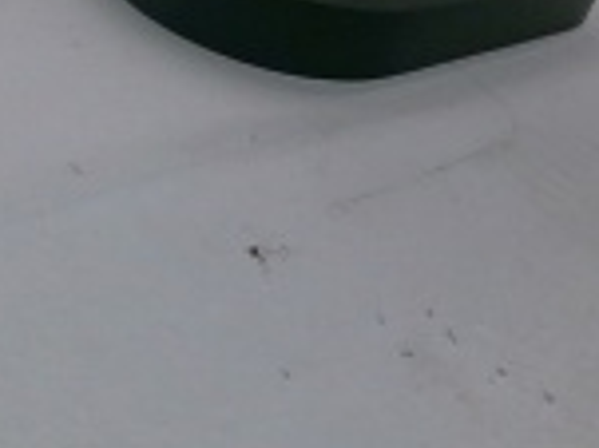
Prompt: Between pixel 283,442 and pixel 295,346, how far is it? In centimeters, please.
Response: 3.1

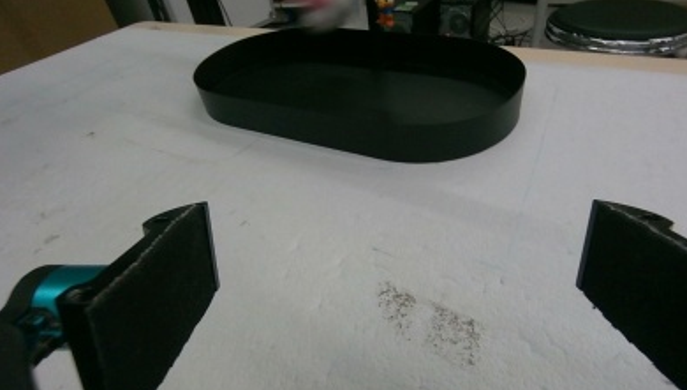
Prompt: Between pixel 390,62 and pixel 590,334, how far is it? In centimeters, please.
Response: 30.1

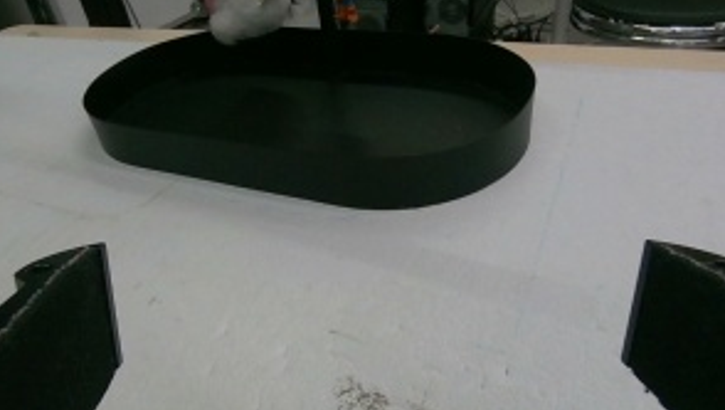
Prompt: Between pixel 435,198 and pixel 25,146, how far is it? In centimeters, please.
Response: 29.7

